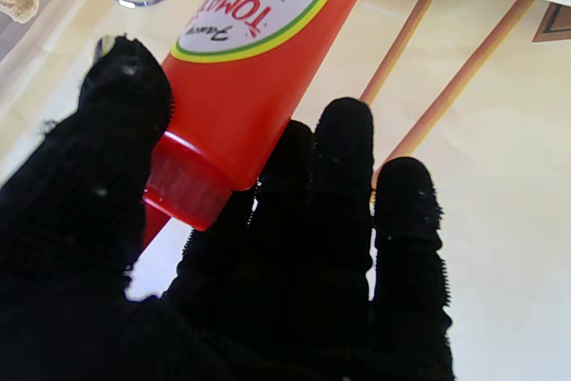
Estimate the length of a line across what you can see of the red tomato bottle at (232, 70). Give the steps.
Actual size ~ 4.8 cm
Edges: (178, 40), (296, 106)
Apparent size = sqrt((296 - 178)**2 + (106 - 40)**2) = 135 px
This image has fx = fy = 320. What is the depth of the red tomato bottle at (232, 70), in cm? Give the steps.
Depth = focal length * actual size / apparent size = 320 * 4.8 / 135 = 11.4 cm
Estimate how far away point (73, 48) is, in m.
0.340
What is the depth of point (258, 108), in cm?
10.6
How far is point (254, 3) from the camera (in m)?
0.114
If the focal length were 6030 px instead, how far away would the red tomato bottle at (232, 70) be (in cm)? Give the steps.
Depth = focal length * actual size / apparent size = 6030 * 4.8 / 135 = 214.4 cm
